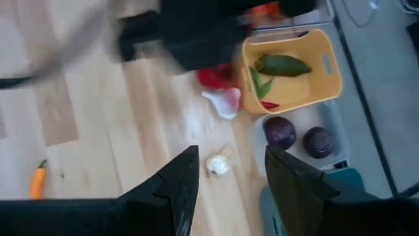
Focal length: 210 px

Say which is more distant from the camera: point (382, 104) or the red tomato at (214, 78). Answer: point (382, 104)
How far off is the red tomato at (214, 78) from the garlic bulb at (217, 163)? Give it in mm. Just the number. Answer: 149
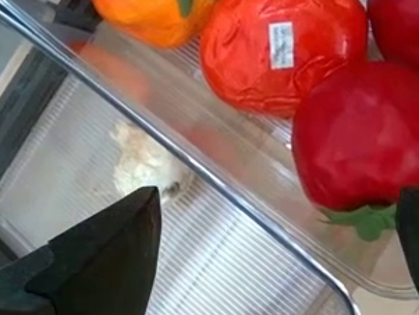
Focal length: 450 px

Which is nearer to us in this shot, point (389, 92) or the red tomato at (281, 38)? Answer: point (389, 92)
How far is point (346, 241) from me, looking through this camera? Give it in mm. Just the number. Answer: 246
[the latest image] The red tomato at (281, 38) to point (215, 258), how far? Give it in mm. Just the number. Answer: 138
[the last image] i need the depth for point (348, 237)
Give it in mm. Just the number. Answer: 246
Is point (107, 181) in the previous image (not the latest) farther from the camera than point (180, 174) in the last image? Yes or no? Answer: Yes.
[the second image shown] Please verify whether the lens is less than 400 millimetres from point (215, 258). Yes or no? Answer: Yes.
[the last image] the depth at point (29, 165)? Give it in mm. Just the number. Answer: 314
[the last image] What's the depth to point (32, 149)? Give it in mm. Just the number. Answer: 313
